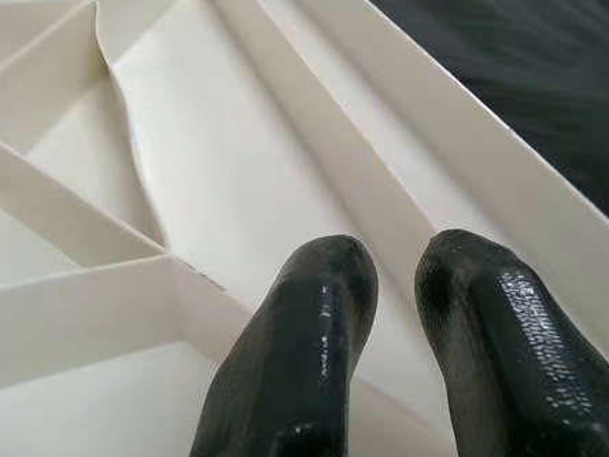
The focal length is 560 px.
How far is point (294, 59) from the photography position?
0.626ft

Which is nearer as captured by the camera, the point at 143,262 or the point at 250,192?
the point at 143,262

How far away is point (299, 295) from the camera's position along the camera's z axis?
0.237ft

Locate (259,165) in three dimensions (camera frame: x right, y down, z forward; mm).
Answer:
(-13, -19, 172)

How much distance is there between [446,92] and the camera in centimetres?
18.1

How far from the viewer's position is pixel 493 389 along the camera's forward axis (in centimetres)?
6.2

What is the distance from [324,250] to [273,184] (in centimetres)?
8.0

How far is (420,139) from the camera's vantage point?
187 millimetres

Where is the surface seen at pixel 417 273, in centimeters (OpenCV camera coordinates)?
(1.9, 0.8, 9.4)

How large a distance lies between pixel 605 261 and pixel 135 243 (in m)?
0.11

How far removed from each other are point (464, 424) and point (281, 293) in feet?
0.10

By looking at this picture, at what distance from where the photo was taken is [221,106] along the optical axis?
0.19m

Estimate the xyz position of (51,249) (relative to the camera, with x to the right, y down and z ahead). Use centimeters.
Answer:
(-6.1, 0.5, 13.8)

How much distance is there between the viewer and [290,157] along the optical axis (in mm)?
176

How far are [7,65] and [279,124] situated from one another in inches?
3.20

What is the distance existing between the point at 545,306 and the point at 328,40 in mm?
194

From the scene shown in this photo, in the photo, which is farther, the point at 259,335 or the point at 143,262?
the point at 143,262

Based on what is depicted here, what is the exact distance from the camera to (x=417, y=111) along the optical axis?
19.1 centimetres

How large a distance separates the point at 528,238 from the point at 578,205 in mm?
16

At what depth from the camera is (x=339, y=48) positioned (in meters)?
0.23

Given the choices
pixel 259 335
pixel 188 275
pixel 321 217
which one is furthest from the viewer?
pixel 321 217

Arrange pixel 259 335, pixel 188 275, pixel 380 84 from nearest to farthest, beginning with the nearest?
1. pixel 259 335
2. pixel 188 275
3. pixel 380 84
